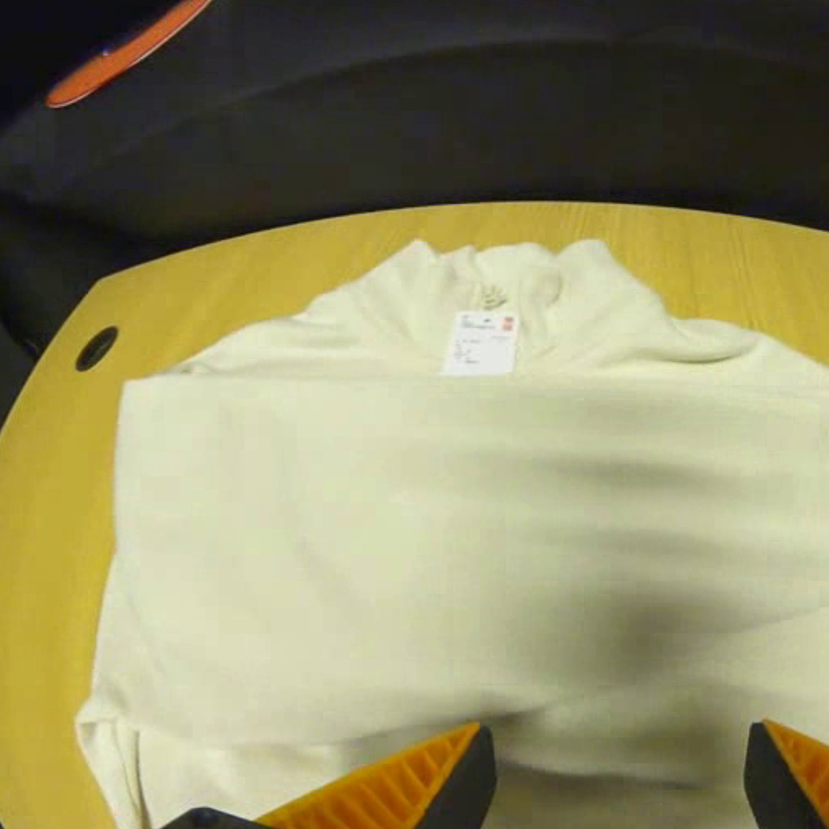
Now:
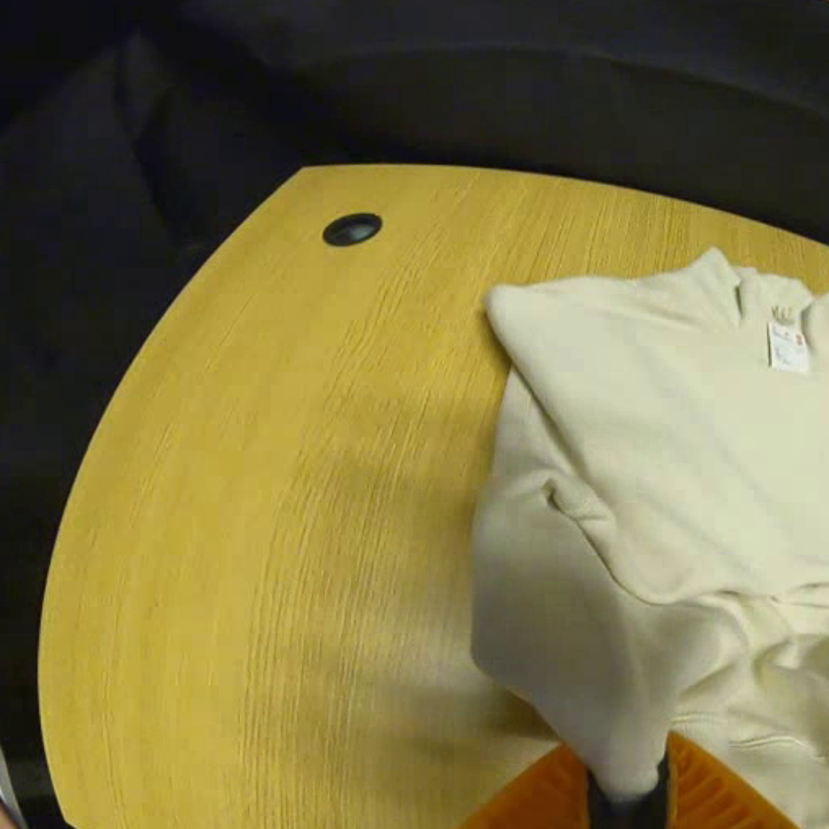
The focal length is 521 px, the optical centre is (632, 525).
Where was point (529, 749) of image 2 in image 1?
hidden
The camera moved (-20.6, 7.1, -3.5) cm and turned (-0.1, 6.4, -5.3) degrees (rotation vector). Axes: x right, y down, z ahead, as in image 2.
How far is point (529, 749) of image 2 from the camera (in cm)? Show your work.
In image 1: hidden, so can't triangulate
Depth by eye ≈ 21.0 cm
